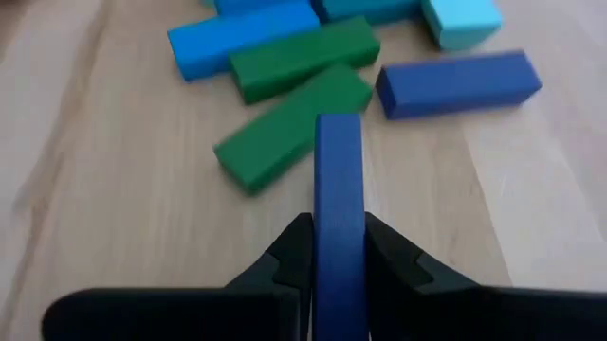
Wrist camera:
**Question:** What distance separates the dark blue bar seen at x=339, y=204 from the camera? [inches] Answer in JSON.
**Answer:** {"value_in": 3.6}

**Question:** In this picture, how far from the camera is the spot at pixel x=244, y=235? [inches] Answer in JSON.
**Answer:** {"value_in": 4.9}

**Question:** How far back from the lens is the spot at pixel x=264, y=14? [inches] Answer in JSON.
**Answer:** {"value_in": 6.2}

